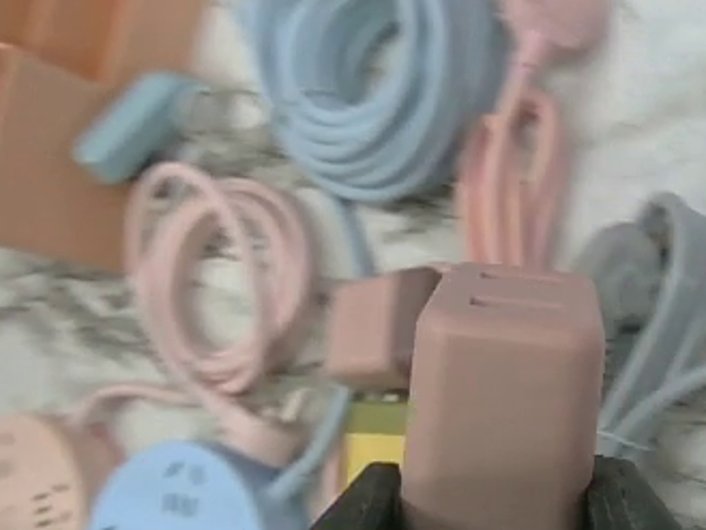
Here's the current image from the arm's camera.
For this image, is the pink cube plug at pixel (496, 413) less than 200 mm away from the camera? (yes/no)
Answer:
yes
depth of the point at (361, 481)
Answer:
131 mm
What's the range from the camera to the point at (301, 35)?
Answer:
409 mm
What's the z-distance of the point at (677, 189) from the camera?
Answer:
334 mm
what's the real distance the pink cube plug at pixel (496, 413) to the point at (346, 509)
Answer:
23 mm
Find which of the point at (346, 509) and the point at (7, 114) lies farther from the camera.
Answer:
the point at (7, 114)
Which is closer to where the photo was taken from, the point at (288, 67) or the point at (241, 146)?
Answer:
the point at (288, 67)
